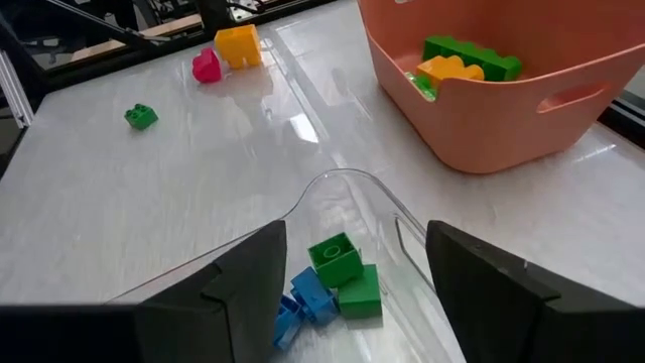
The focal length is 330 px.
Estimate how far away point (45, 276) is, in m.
0.339
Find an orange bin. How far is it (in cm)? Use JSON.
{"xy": [504, 91], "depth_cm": 23.3}
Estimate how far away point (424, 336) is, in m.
0.242
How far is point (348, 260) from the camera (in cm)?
23.6
